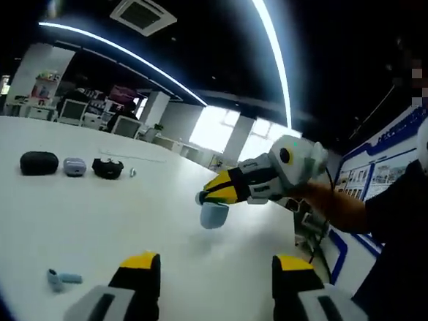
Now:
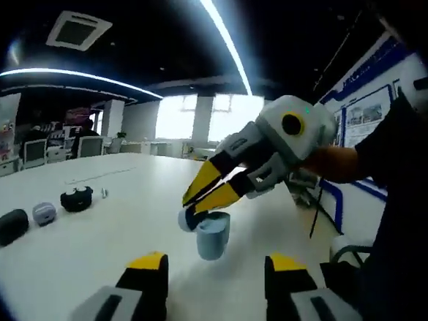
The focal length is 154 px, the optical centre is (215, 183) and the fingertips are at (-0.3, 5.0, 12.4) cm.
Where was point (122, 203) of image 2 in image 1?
[145, 189]
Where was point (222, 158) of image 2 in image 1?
[236, 171]
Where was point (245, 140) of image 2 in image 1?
[257, 164]
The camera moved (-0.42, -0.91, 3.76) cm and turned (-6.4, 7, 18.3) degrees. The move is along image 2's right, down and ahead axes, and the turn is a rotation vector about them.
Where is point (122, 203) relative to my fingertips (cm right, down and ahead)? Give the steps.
In image 1: (145, 189)
Lens distortion: too large to triangulate
Estimated depth ≈ 25.3 cm
Right of the camera ≈ -17.7 cm
Down from the camera ≈ 3.8 cm
Offset = (right, down, depth) − fingertips = (-17.7, 3.8, 25.3) − (-0.3, 5.0, 12.4) = (-17.4, -1.2, 12.9) cm
Between the fingers? no
